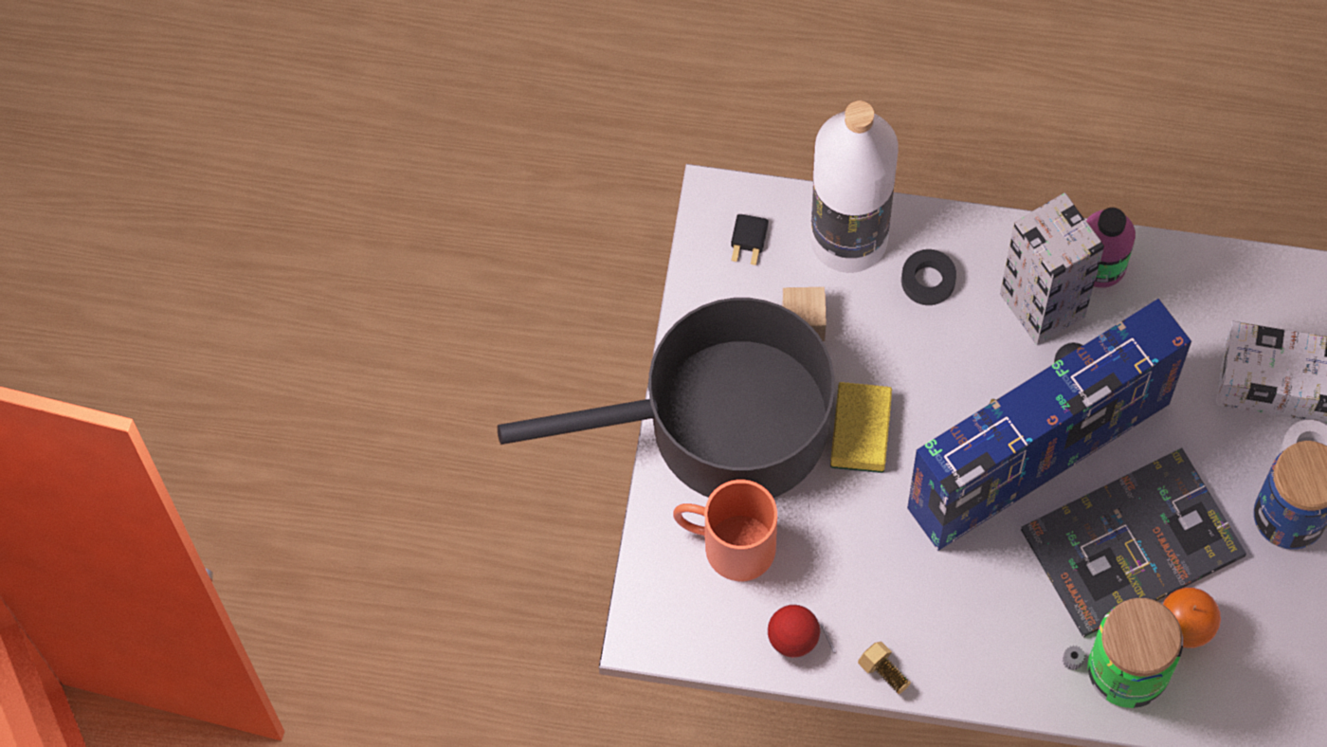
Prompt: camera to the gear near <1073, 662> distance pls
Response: The gear near <1073, 662> sits about 3.36 m away.

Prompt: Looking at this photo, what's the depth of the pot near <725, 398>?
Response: Its depth is about 3.49 m.

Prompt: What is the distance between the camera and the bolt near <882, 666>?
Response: The bolt near <882, 666> sits about 3.36 m away.

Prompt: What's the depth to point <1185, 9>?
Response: 4.62 m, roughly.

